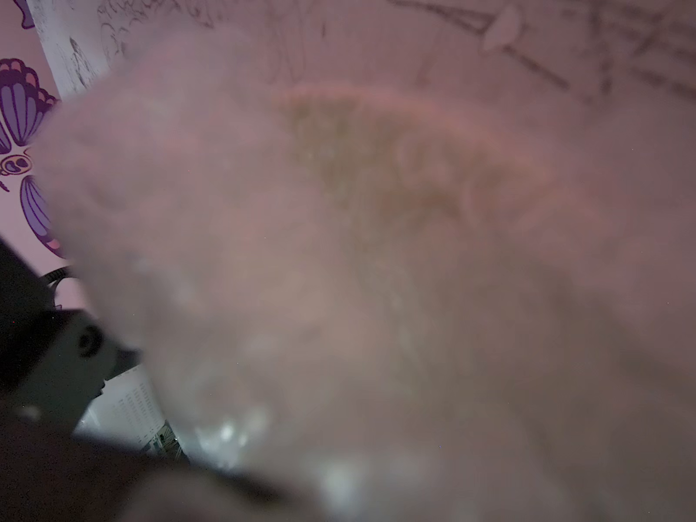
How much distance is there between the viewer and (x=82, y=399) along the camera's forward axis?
0.08 m

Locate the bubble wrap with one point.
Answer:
(338, 270)

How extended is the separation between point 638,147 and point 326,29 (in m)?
0.06

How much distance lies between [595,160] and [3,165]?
66.4cm

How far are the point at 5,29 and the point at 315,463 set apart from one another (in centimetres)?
60.3

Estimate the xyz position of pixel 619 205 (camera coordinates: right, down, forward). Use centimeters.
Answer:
(3.9, -0.8, 4.3)

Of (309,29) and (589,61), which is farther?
(309,29)

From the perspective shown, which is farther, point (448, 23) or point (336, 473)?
point (336, 473)

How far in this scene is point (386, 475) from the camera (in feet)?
0.25

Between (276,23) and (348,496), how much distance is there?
0.11 metres

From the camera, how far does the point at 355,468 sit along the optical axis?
7.2cm

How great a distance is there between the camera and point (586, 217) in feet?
0.15

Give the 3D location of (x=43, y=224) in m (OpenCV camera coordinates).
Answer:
(-0.509, -0.057, 0.476)

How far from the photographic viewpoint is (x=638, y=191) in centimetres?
4.1

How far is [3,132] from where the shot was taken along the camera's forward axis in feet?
1.30

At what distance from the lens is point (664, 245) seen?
4.1 centimetres

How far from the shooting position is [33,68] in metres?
0.39
